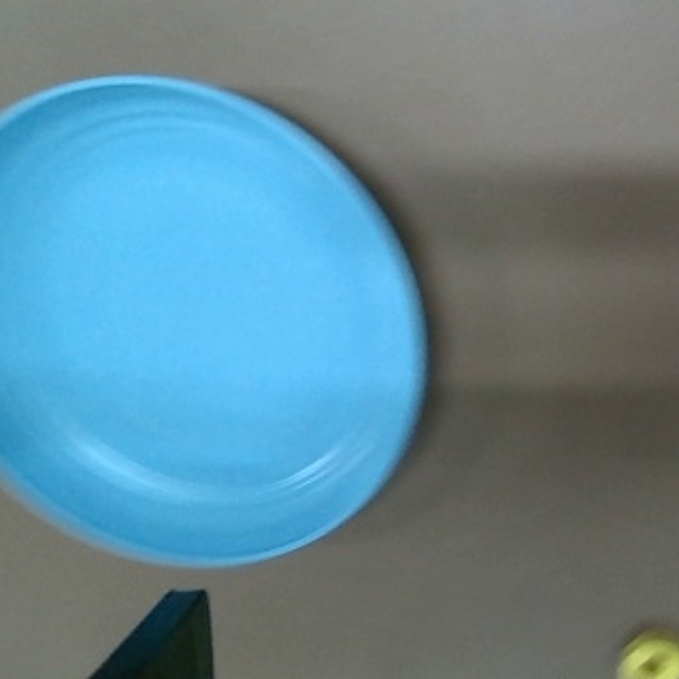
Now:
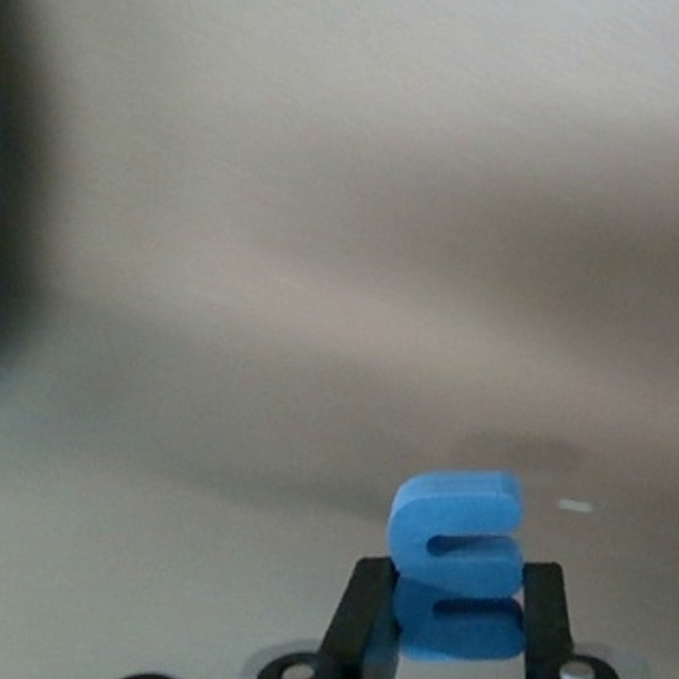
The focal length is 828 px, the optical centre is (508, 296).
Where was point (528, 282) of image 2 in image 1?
out of view
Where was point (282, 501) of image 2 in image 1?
[605, 460]
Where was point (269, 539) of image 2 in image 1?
[602, 486]
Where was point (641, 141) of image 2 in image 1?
out of view
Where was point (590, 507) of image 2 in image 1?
out of view
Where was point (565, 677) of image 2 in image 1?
on the gripper
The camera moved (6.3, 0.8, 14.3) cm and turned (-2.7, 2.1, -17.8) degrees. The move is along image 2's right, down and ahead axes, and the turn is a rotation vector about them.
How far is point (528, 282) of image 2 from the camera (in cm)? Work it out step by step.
In image 1: out of view, so can't triangulate
Estimated depth ≈ 17.8 cm
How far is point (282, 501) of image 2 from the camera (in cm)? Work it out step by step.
In image 1: (605, 460)
Lens distortion: small
With the camera's turn undone = (605, 460) rotated by (2.7, -2.1, 17.8) degrees = (526, 437)
Disparity in x = 526 − 282 = 244 px
Pixels from centre = 526 − 508 = 18 px
Depth = (focal length × move right − pixels from centre × move ahead) ÷ disparity = (828 × 6.3 − 18 × 14.3) ÷ 244 = (5216.4 − 257.4) ÷ 244 = 4959 ÷ 244 = 20.3 cm
